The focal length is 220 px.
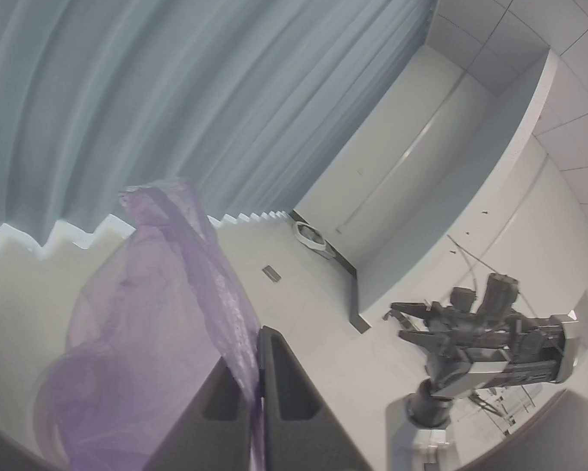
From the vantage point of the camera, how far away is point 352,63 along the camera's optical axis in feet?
3.78

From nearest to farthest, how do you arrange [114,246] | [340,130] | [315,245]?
[114,246] < [340,130] < [315,245]

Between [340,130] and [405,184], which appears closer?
[340,130]

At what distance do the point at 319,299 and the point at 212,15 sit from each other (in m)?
1.57

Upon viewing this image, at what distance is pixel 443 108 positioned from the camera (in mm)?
2047

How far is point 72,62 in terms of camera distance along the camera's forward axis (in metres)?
0.22

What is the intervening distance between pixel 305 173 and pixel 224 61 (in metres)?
1.52

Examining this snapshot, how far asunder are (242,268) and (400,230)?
1.84 m

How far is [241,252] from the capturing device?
1.28m

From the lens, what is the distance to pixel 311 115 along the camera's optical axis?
4.213 ft

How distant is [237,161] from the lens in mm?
1045

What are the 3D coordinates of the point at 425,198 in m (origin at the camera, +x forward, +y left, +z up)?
(2.307, -1.460, 0.381)

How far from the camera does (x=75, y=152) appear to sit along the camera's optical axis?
0.39 metres

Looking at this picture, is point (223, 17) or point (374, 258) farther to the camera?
point (374, 258)

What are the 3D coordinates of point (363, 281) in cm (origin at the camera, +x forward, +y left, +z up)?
(212.8, -66.7, -43.4)

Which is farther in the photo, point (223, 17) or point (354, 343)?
point (354, 343)

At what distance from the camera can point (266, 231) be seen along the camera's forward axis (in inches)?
70.74

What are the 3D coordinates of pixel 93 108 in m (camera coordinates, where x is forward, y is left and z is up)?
(0.364, 0.494, 0.317)

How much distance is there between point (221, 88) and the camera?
0.59 m

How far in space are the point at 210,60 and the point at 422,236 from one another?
1773 mm

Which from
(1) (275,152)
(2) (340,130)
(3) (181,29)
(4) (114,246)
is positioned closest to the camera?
(3) (181,29)

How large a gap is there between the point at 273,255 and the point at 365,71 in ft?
4.91

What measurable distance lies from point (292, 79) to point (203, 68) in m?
0.47
